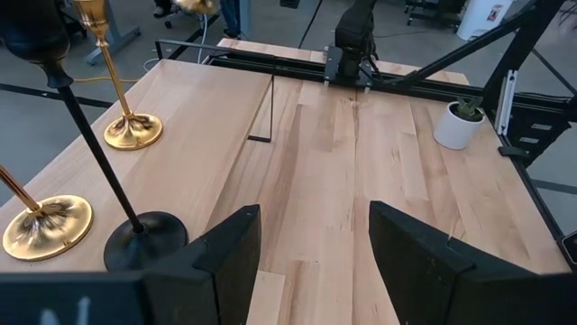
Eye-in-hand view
Distance from the claw tips to the gold cup at 132,132 is estimated at 32.3 centimetres.
